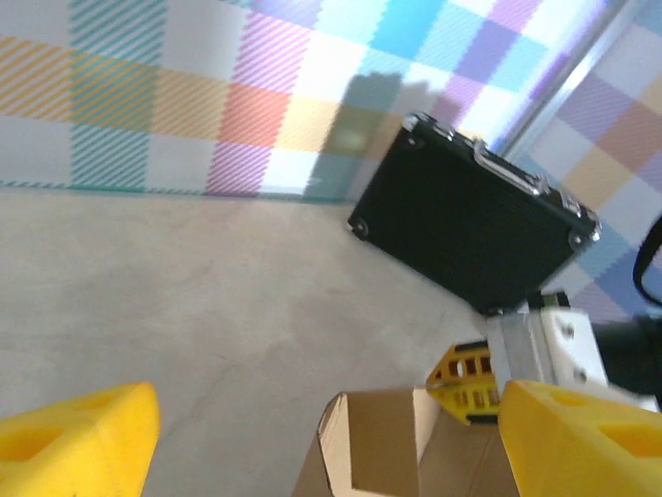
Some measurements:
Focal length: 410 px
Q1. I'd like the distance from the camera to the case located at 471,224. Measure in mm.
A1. It's about 572 mm away.

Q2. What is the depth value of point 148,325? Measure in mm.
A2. Roughly 417 mm from the viewpoint.

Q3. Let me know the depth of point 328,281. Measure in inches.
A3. I'd estimate 22.5 in.

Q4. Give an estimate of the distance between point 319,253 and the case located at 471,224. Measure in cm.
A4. Straight line: 22.2 cm.

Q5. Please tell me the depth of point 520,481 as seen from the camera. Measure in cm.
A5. It's about 8.5 cm away.

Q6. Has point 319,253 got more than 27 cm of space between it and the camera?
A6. yep

